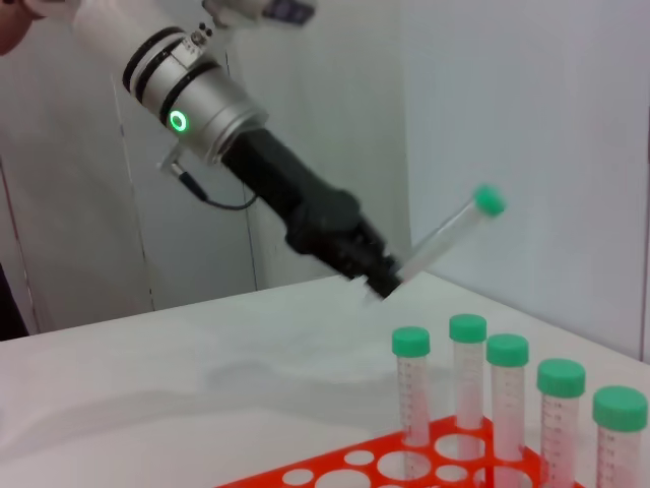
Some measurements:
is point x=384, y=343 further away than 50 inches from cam No.
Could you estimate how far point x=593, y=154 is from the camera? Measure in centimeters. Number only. 60.4
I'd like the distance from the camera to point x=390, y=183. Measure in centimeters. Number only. 108.5
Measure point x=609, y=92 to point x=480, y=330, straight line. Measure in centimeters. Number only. 33.3
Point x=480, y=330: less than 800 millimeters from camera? Yes.
